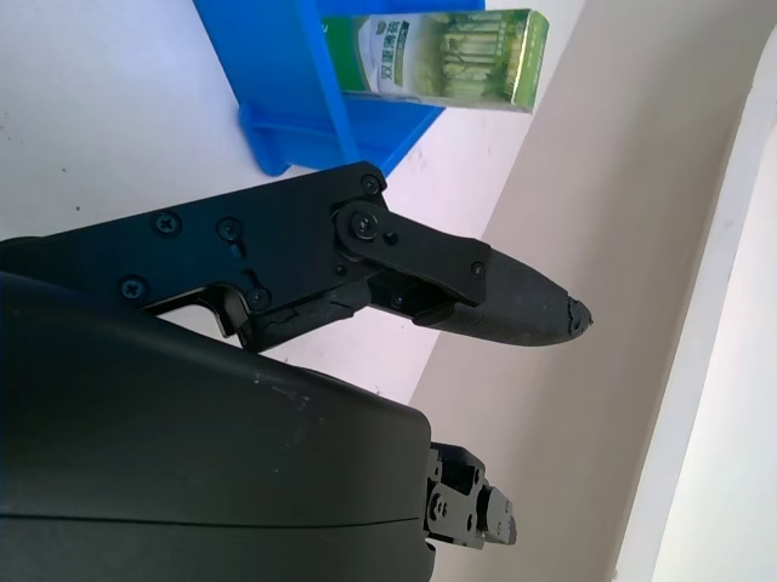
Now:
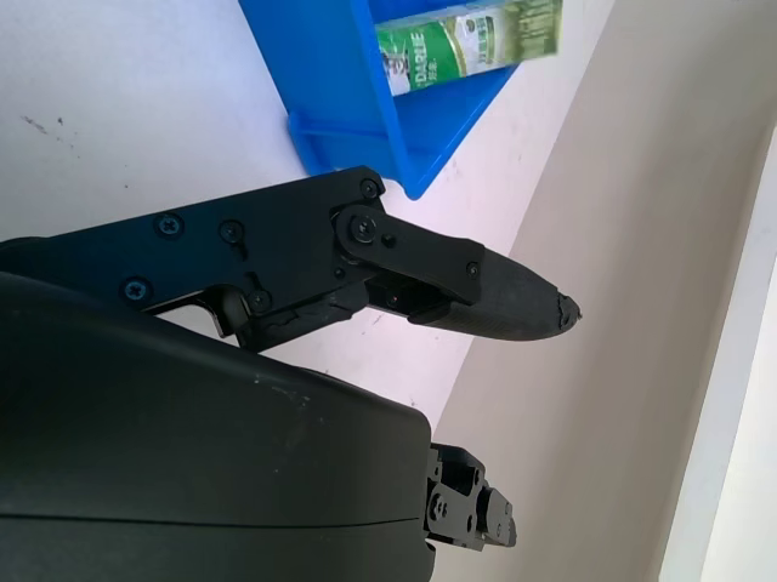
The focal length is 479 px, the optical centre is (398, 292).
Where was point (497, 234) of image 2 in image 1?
[467, 226]
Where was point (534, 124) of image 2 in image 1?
[505, 116]
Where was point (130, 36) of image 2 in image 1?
[67, 27]
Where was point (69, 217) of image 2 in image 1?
[6, 211]
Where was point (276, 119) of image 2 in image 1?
[227, 112]
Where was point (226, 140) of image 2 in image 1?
[175, 133]
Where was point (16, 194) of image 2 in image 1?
out of view
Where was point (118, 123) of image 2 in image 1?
[57, 115]
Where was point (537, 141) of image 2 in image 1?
[507, 133]
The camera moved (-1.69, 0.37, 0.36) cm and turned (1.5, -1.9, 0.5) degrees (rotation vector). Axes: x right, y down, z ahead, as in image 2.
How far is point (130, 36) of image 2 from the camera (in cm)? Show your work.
Same point in image 1: (67, 27)
Lens distortion: small
Corrected for the turn = (67, 27) rotated by (-1.5, 1.9, -0.5) degrees = (92, 51)
Shift in x = 92 - 130 = -38 px
Pixels from centre = 92 - 398 = -306 px
Depth = (focal length * move right - pixels from centre * move ahead) / shift = (479 * (-1.69) - (-306) * 0.36) / (-38) = (-809.51 - (-110.16)) / (-38) = -699.35 / (-38) = 18.4 cm
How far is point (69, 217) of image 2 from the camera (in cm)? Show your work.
Same point in image 1: (6, 211)
Lens distortion: small
Corrected for the turn = (6, 211) rotated by (-1.5, 1.9, -0.5) degrees = (33, 229)
Shift in x = 33 - 69 = -36 px
Pixels from centre = 33 - 398 = -365 px
Depth = (focal length * move right - pixels from centre * move ahead) / shift = (479 * (-1.69) - (-365) * 0.36) / (-36) = (-809.51 - (-131.4)) / (-36) = -678.11 / (-36) = 18.8 cm
